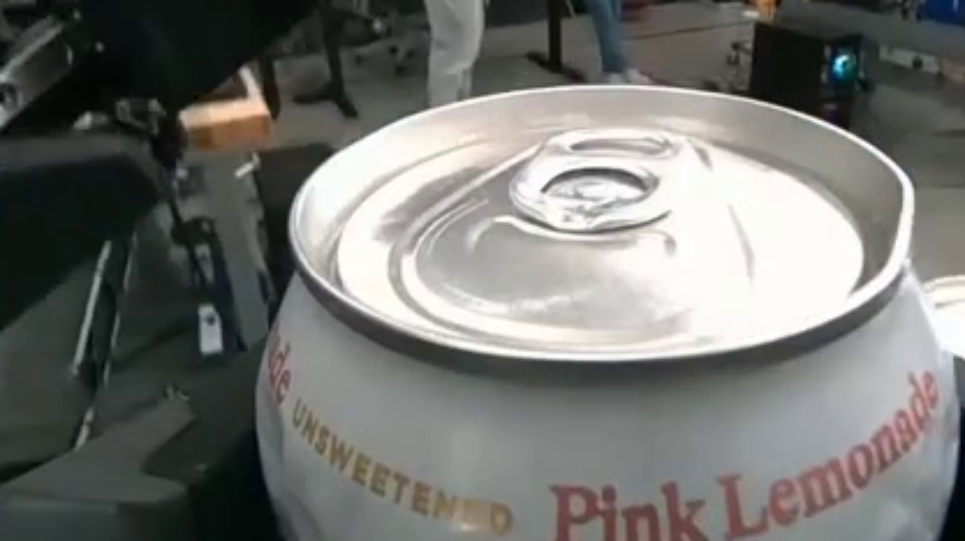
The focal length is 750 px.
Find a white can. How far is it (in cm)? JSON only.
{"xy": [595, 352], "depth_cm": 5.5}
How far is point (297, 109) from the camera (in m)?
3.910
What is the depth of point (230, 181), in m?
1.397
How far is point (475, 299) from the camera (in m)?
0.066
